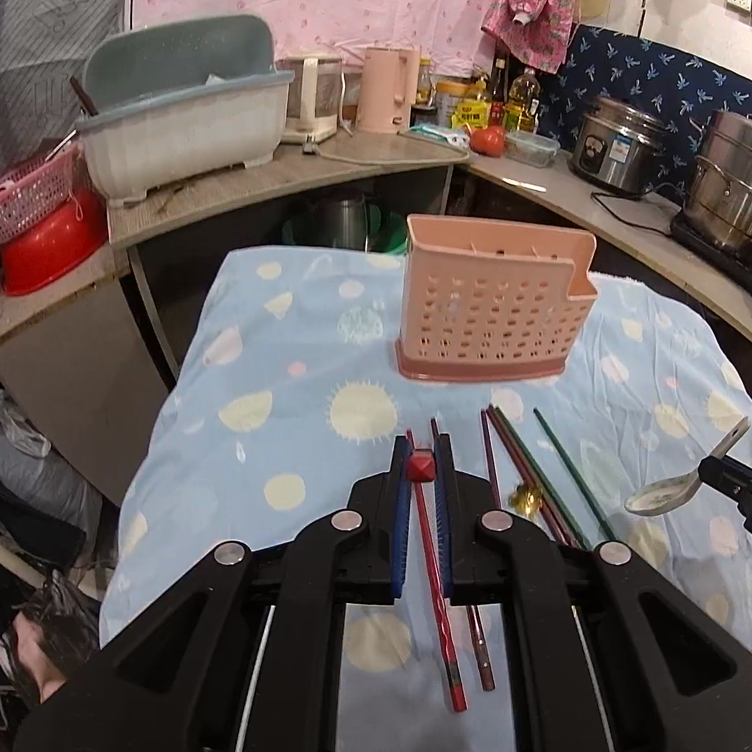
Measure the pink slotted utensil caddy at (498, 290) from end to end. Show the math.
Real size: about 15.8 cm
Opposite edges: (491, 381), (505, 222)
Size in the image = sqrt((505 - 491)^2 + (381 - 222)^2) = 160 px
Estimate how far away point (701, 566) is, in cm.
24.2
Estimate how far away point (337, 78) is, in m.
0.732
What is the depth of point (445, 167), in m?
0.884
